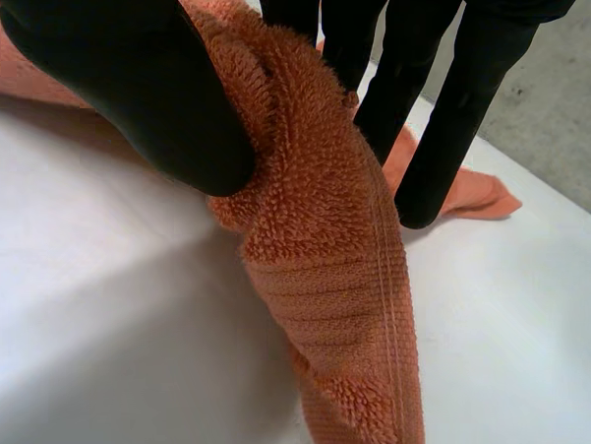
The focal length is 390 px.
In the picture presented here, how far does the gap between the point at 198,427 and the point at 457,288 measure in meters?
0.177

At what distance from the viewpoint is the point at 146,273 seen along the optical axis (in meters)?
0.145

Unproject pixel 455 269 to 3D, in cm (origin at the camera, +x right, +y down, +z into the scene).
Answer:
(10.5, 3.1, 25.2)

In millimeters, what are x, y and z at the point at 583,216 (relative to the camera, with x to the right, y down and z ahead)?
(381, -8, 507)

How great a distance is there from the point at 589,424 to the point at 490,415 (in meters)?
0.067

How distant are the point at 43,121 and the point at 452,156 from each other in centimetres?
17.6

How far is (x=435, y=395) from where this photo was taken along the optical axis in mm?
173

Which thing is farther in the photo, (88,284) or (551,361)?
(551,361)

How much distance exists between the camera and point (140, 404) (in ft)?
0.378

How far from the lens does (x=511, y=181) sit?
1.549 ft

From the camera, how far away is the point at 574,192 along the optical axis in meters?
0.541

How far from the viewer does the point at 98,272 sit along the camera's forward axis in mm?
138

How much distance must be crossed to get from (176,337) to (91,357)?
0.026 metres

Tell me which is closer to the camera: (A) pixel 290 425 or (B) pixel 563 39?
(A) pixel 290 425

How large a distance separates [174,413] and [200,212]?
87mm

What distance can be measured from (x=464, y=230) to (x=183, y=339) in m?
0.240

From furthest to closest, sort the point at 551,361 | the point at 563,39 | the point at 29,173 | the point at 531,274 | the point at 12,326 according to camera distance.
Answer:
the point at 563,39 → the point at 531,274 → the point at 551,361 → the point at 29,173 → the point at 12,326

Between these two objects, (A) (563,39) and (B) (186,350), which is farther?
(A) (563,39)

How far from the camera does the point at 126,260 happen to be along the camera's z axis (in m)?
0.146

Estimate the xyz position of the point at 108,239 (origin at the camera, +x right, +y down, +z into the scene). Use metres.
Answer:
(-0.072, 0.007, 0.149)

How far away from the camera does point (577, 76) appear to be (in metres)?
0.496

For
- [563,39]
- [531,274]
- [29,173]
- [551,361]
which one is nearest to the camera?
[29,173]

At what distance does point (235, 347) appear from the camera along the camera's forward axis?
14.0 centimetres
